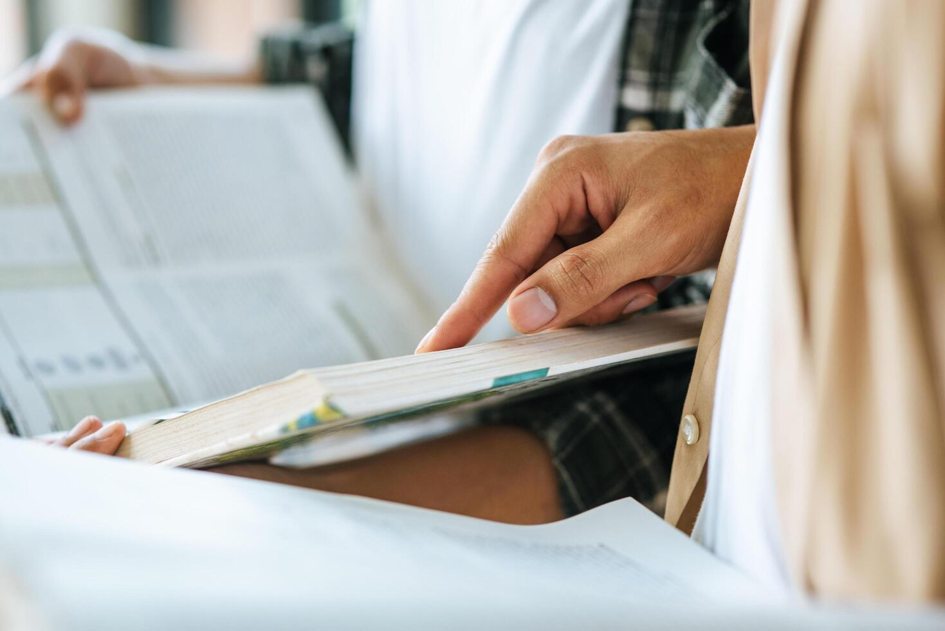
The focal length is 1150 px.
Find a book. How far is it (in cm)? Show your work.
Location: (401, 390)
Edges: (122, 451), (698, 324)
Size in pixels = √((698 − 122)² + (451 − 324)²) = 590 px
Real size ≈ 24.0 cm
Distance from the camera = focal length × real size ÷ size in pixels = 1150 × 24.0 ÷ 590 = 46.8 cm
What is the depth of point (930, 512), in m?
0.382
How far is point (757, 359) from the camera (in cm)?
42.0
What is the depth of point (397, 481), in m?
0.598
